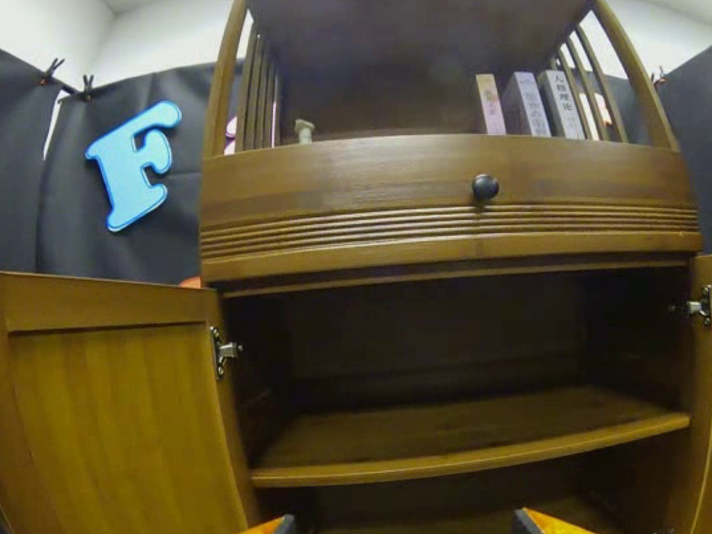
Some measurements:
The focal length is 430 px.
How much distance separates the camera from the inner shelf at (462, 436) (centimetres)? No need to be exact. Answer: 43 cm
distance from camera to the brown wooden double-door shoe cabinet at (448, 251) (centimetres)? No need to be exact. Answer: 37 cm
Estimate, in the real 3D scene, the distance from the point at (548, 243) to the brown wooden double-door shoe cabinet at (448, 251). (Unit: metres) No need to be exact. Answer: 0.10 m
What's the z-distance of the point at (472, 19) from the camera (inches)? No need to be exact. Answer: 23 in
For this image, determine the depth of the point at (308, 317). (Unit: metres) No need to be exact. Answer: 0.73 m
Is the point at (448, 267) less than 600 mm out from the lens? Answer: Yes
